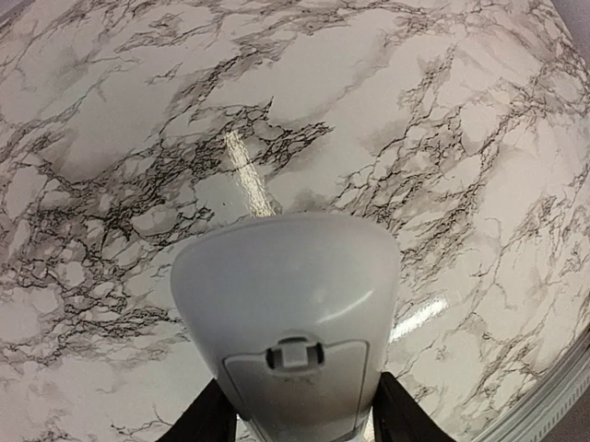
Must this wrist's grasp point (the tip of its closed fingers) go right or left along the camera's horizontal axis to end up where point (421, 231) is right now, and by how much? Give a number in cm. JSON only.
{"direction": "right", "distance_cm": 10.8}

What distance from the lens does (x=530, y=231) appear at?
29.2cm

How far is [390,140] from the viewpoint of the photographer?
0.265 meters

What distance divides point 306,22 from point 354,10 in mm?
58

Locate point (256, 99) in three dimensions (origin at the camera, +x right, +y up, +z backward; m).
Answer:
(-0.037, 0.108, -0.247)

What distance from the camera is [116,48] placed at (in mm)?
227

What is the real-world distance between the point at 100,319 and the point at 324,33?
12.94 inches

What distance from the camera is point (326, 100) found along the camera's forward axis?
25.7 cm

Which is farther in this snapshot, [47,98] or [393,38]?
[393,38]

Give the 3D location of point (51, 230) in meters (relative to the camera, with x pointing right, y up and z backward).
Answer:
(-0.219, -0.003, -0.213)

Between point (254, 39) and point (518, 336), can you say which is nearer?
point (254, 39)

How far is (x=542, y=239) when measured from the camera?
296mm

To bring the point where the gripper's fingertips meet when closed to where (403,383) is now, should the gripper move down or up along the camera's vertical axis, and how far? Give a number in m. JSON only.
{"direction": "down", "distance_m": 0.094}

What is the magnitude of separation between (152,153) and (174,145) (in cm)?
2.0

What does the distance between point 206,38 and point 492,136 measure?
0.311 meters

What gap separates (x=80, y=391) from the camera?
0.686 ft

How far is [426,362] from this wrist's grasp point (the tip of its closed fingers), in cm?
22.1

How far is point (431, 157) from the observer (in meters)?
0.272

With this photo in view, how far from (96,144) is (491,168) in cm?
38.5

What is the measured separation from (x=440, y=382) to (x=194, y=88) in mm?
360

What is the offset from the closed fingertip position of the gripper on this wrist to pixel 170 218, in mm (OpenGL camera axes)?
(-104, 60, -139)

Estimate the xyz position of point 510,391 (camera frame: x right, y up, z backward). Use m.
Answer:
(0.254, -0.199, -0.282)

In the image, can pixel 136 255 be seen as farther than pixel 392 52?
No

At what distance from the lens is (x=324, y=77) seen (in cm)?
25.8

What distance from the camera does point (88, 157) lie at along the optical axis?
0.221m
